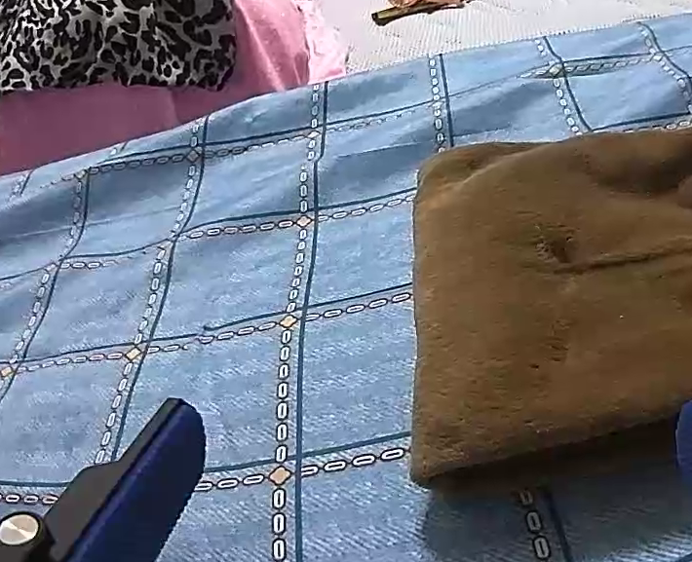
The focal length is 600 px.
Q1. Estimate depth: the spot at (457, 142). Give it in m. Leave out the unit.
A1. 0.568

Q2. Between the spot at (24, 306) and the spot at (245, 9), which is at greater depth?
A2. spot at (245, 9)

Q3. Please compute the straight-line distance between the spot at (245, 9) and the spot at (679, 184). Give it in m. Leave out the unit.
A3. 0.891

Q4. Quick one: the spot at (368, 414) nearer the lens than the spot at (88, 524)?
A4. nope

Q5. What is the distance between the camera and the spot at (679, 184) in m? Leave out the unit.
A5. 0.333

